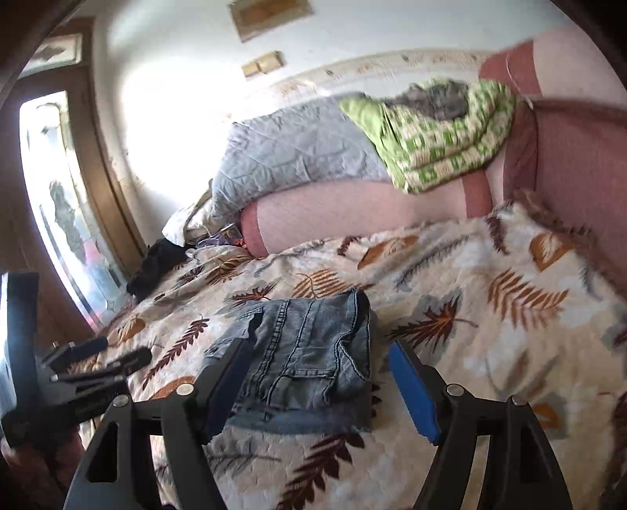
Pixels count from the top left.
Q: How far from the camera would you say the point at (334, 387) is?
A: 0.228 m
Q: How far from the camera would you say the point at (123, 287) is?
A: 1.025 m
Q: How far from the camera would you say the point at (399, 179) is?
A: 0.527 m
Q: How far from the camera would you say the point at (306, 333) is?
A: 0.314 m
